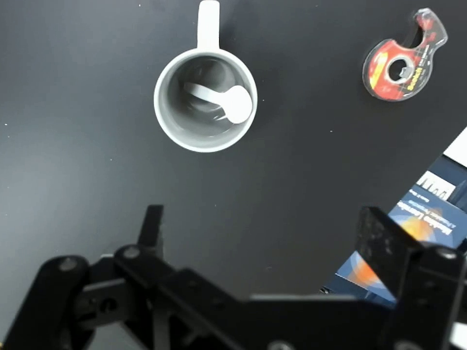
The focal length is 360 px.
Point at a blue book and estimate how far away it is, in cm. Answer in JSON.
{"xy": [433, 220], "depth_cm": 70.5}
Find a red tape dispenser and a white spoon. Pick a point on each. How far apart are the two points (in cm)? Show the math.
Red tape dispenser: pixel (389, 88), depth: about 38.4 cm
White spoon: pixel (234, 100), depth: about 30.5 cm
Difference across the image: about 17.8 cm
Depth difference = 38.4 - 30.5 = 7.9 cm
Straight-line distance = sqrt(difference across the image^2 + depth difference^2) = sqrt(17.8^2 + 7.9^2) = 19.5 cm
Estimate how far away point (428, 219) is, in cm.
70.5
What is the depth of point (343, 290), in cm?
81.0
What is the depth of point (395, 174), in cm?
43.6
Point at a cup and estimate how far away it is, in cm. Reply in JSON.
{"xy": [206, 66], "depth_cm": 39.6}
